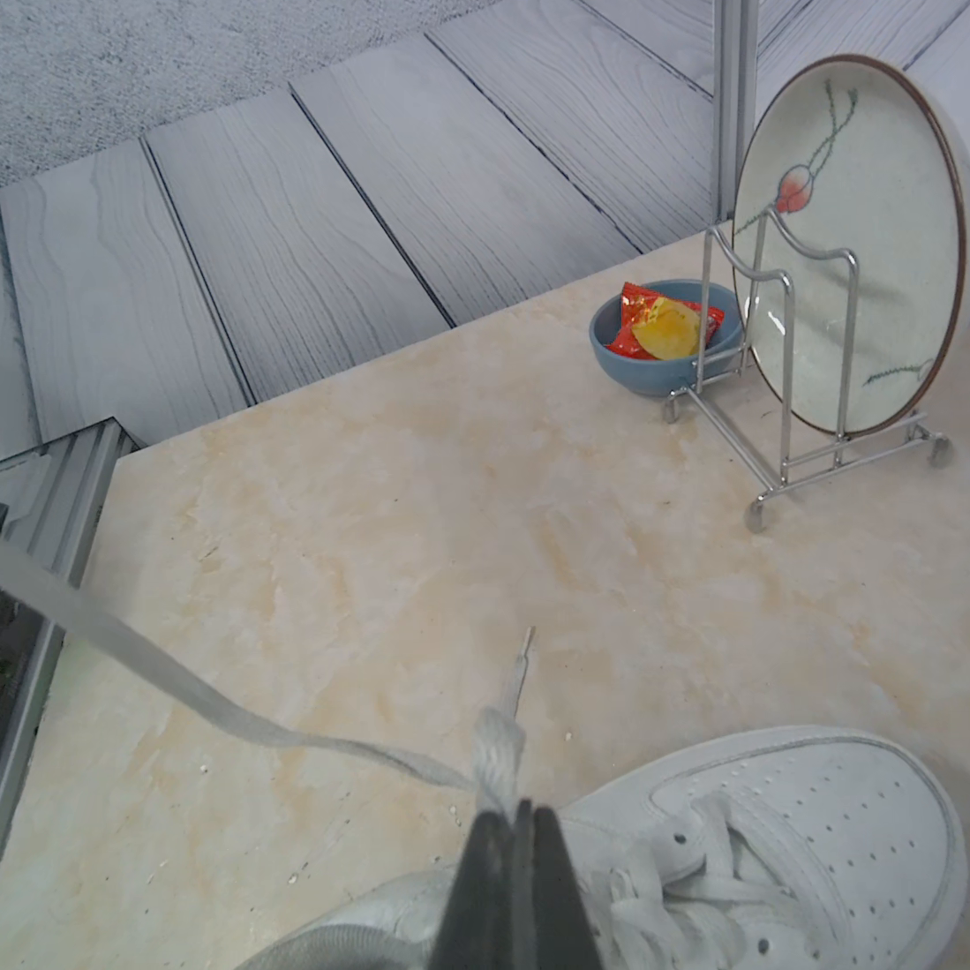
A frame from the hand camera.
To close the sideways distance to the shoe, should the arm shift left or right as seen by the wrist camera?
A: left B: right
B
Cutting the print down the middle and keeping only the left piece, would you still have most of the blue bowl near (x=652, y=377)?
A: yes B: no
B
